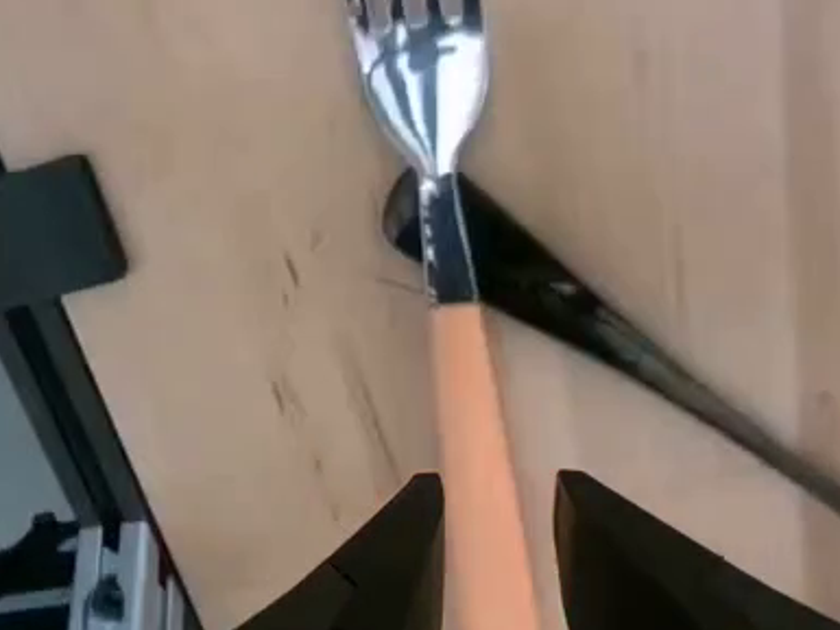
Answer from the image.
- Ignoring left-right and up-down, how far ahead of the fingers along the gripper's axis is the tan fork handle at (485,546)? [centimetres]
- About 3.2 cm.
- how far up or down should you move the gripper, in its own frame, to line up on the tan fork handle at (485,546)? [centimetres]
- 3.1 cm down.
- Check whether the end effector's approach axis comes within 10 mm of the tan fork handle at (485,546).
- no
